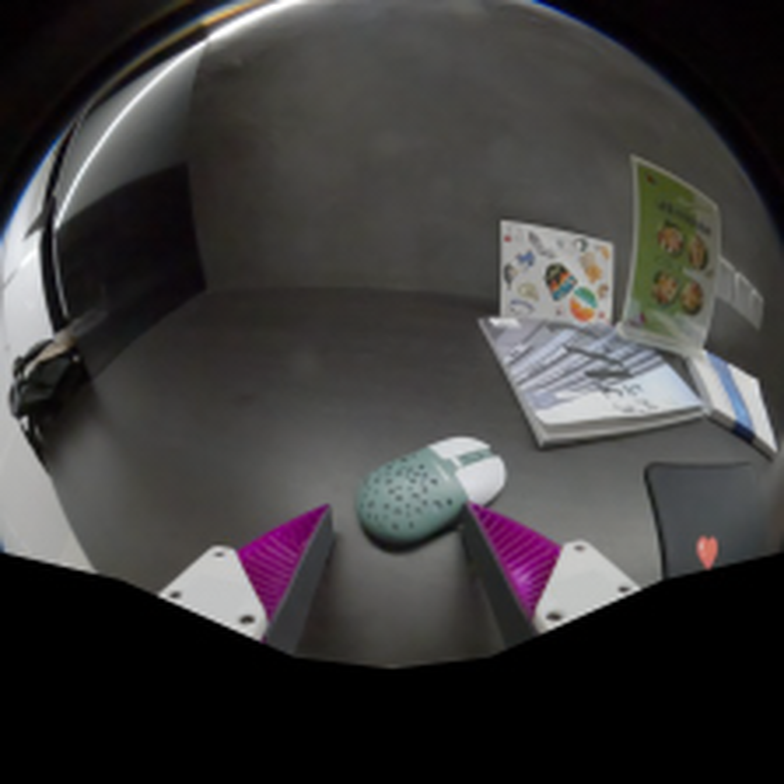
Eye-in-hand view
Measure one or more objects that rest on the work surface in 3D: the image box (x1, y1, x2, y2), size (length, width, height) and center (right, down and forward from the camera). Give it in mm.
- green and white computer mouse: [357, 438, 508, 546]; [100, 48, 39]; [28, 66, 190] mm

